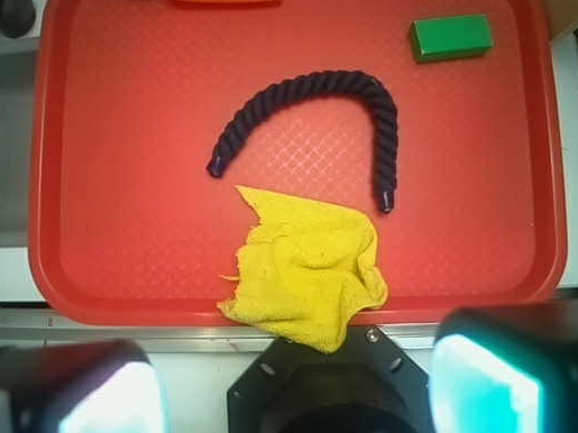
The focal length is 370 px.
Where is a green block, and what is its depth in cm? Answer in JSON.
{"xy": [451, 38], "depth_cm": 28.9}
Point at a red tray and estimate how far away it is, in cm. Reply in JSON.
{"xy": [51, 183], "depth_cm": 28.6}
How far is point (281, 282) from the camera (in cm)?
26.6
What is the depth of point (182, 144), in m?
0.293
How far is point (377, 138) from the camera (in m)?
0.285
